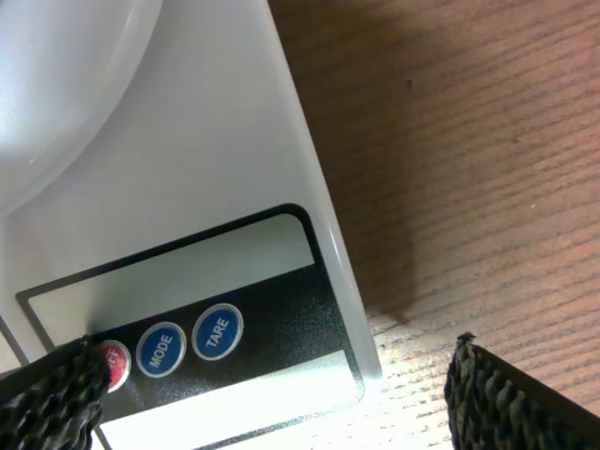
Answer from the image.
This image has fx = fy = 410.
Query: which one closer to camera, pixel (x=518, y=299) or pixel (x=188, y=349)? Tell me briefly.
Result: Going with pixel (x=188, y=349).
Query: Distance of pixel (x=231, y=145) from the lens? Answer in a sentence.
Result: It's 8.5 cm away.
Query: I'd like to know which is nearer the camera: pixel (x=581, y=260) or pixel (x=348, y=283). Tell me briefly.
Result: Pixel (x=348, y=283), it seems.
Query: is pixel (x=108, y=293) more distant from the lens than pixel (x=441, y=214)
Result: No
